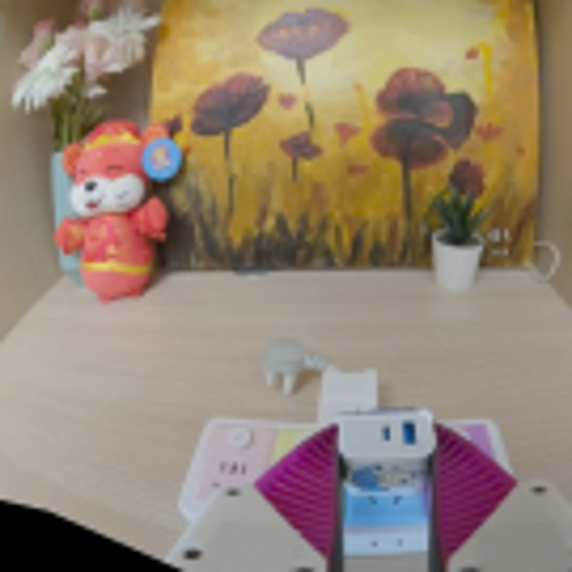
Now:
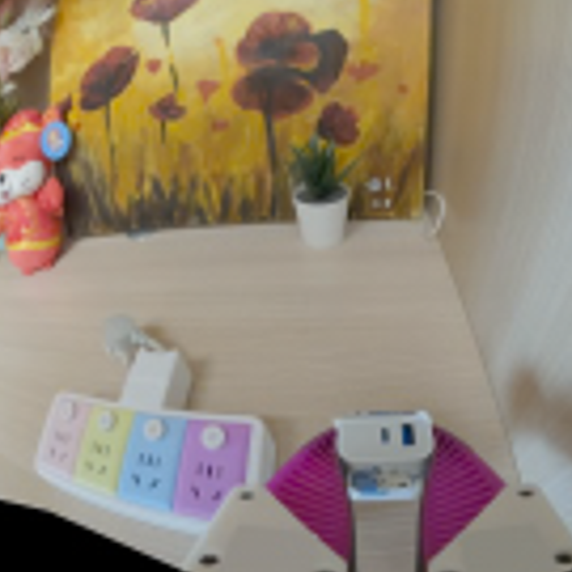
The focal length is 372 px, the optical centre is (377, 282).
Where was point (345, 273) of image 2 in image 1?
[485, 310]
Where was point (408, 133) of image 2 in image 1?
[524, 190]
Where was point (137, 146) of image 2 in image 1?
[263, 180]
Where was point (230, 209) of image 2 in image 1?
[361, 253]
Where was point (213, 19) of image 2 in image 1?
[353, 65]
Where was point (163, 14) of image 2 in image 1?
[298, 51]
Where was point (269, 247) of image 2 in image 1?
[405, 289]
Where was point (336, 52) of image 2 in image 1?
[467, 113]
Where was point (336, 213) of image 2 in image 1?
[471, 259]
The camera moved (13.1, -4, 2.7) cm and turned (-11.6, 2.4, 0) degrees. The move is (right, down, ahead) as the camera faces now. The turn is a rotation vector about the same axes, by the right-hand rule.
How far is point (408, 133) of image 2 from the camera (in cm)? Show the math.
In image 1: (524, 190)
Lens distortion: too large to triangulate
Depth by eye ≈ 37.5 cm
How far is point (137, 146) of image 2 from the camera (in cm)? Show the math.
In image 1: (263, 180)
Lens distortion: too large to triangulate
Depth by eye ≈ 34.8 cm
